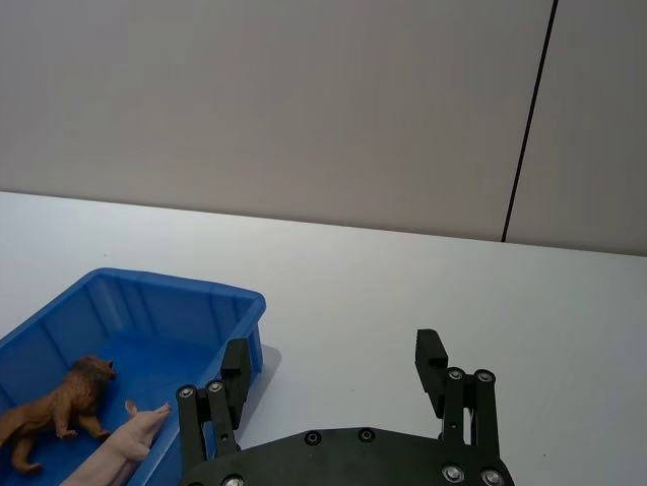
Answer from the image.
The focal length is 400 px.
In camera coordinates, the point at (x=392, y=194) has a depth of 524 mm.
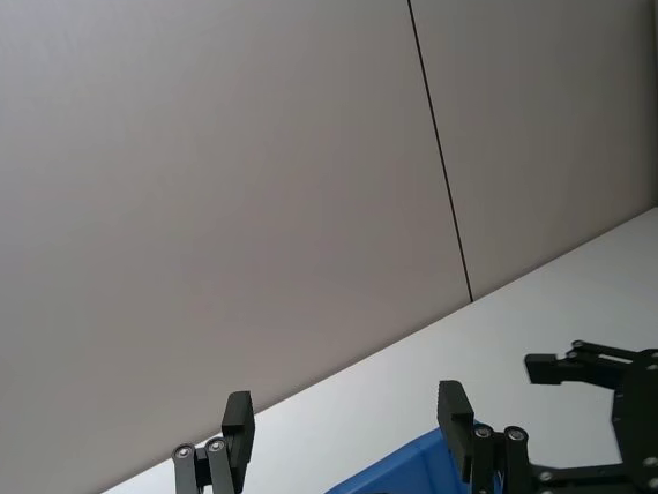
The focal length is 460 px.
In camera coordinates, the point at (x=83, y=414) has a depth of 484 mm.
